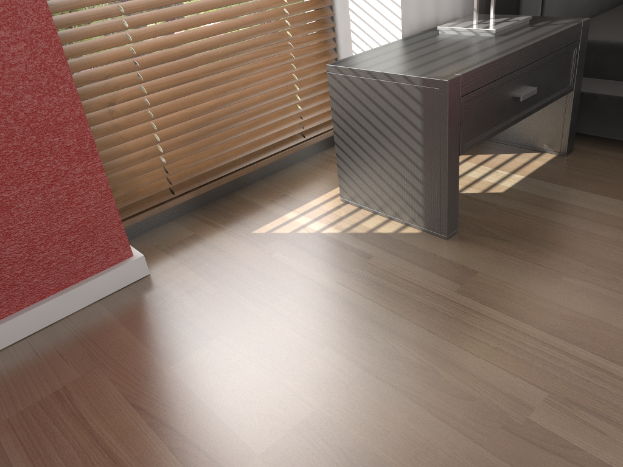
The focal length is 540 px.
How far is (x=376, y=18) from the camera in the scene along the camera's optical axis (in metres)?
1.77

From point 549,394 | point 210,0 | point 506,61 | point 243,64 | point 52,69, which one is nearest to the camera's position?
point 549,394

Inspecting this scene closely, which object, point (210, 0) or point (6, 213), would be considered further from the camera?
point (210, 0)

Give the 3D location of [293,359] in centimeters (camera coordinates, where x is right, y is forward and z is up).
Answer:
(-4, 111, -26)

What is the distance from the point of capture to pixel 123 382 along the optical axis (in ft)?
3.64

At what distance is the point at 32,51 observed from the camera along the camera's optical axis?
112 cm

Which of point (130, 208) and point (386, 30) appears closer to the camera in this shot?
point (130, 208)

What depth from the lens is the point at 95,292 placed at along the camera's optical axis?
1.37 meters

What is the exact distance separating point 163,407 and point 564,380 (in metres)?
0.75

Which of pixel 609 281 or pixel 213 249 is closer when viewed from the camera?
pixel 609 281

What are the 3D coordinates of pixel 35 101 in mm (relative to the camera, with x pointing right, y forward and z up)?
(-592, 1158, 284)

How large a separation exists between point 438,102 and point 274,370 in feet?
2.33

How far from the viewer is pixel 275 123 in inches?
72.9

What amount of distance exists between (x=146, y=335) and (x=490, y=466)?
0.77 metres

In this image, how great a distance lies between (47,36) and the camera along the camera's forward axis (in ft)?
3.72

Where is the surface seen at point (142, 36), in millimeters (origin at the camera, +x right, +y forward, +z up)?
(-451, 1442, 526)

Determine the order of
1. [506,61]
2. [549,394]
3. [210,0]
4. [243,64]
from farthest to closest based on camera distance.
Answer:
1. [243,64]
2. [210,0]
3. [506,61]
4. [549,394]

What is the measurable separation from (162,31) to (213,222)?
1.85 feet

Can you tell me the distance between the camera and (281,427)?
0.96m

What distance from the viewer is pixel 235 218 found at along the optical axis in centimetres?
168

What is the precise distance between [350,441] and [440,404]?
0.18 metres

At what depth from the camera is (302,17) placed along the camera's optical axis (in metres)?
1.79

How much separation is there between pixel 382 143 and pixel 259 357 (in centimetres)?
67
